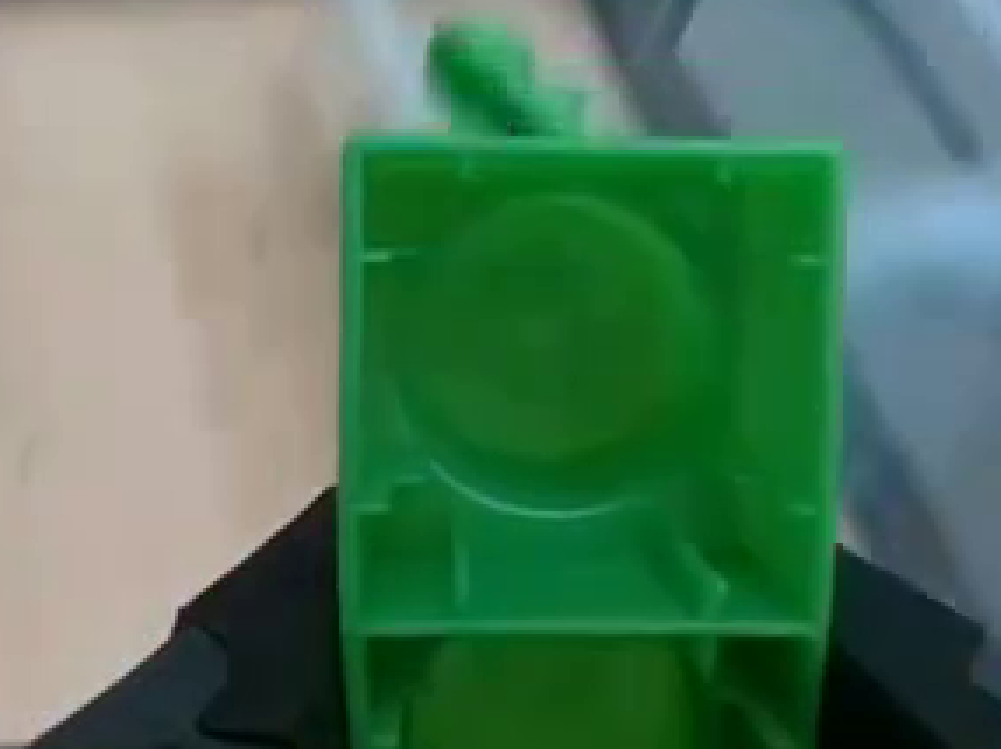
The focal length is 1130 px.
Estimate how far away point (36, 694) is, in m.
0.31
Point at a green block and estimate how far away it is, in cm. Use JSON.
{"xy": [593, 491], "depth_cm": 7.8}
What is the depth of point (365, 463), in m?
0.07
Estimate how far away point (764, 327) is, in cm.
7.4
